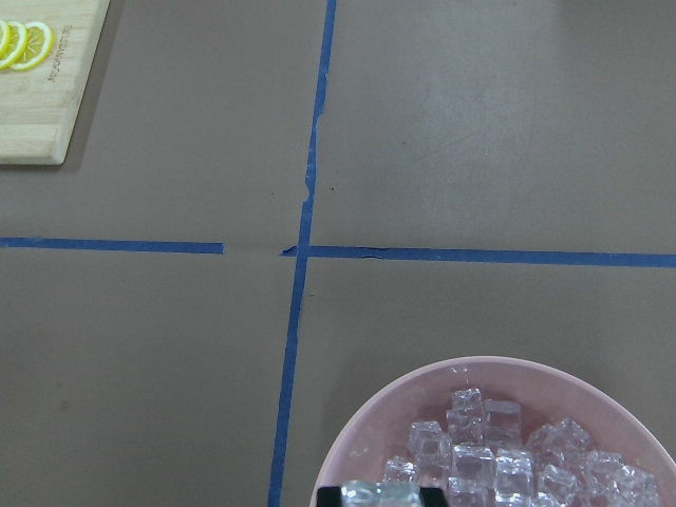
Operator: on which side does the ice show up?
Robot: right
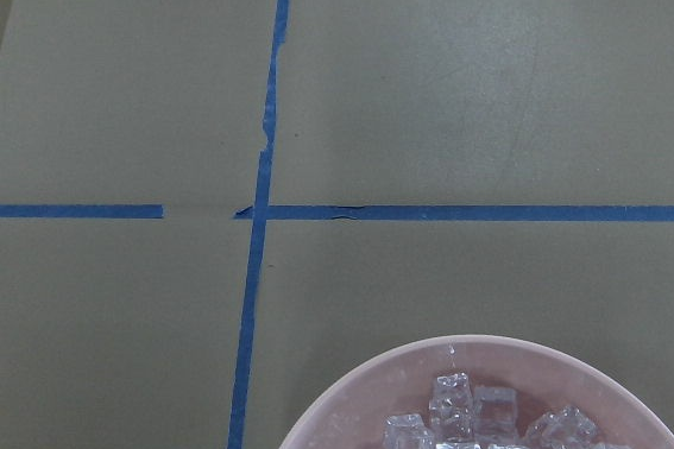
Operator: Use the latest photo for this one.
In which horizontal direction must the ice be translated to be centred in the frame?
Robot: left
